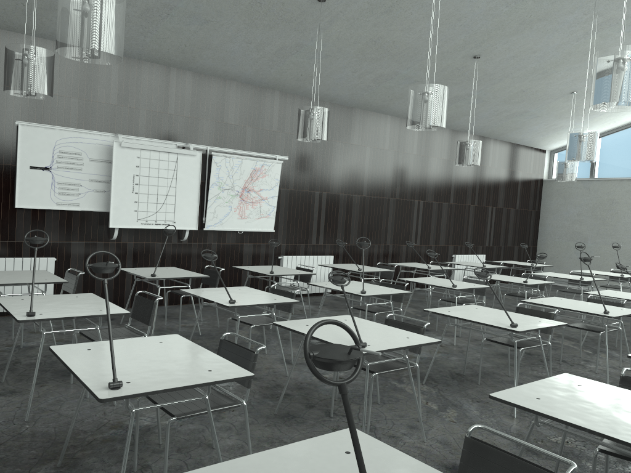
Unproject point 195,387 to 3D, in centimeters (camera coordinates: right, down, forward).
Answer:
(-52, 65, 236)

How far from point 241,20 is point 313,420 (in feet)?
15.9

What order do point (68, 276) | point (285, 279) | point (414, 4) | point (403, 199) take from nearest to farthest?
point (68, 276)
point (414, 4)
point (285, 279)
point (403, 199)

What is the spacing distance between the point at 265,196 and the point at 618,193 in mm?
8307

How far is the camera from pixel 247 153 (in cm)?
815

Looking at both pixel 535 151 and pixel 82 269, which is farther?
pixel 535 151

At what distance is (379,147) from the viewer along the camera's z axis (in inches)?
389

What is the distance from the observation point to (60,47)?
3041 millimetres

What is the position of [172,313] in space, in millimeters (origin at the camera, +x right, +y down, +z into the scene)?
(-1845, 1000, 7066)

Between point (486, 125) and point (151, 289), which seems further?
point (486, 125)

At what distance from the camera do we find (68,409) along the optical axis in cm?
370

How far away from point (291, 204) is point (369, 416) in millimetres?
5518

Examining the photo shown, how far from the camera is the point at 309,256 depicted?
895cm

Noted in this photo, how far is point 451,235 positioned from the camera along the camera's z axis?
11346mm

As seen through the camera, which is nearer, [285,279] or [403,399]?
[403,399]

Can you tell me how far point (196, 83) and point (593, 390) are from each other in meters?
6.51

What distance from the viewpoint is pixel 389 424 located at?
376cm

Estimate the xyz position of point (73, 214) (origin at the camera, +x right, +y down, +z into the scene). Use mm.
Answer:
(-2970, -269, 6711)

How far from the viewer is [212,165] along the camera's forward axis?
302 inches

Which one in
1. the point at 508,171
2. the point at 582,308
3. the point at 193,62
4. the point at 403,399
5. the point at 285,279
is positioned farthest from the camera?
the point at 508,171

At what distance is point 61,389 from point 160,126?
4184mm

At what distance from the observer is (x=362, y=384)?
15.1 ft

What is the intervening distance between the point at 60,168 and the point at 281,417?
446 centimetres
